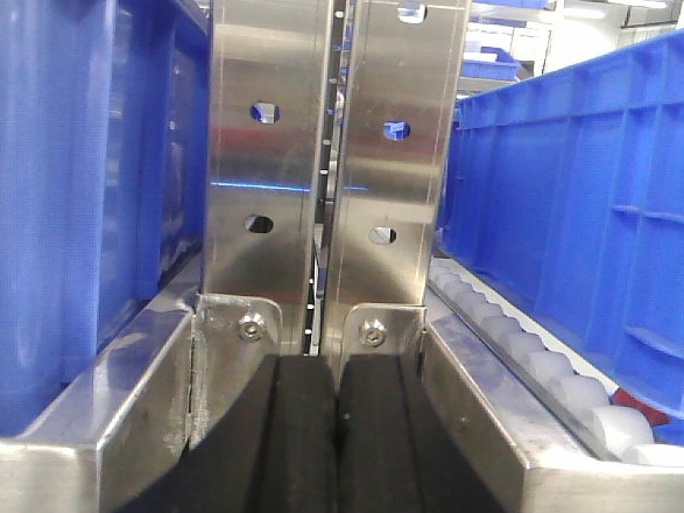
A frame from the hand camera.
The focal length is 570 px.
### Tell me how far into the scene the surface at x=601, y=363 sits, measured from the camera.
About 0.281 m

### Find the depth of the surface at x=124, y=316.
About 0.275 m

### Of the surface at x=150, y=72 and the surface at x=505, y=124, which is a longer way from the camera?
The surface at x=505, y=124

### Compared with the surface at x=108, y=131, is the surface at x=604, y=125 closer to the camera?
No

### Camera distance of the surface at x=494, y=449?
About 0.222 m

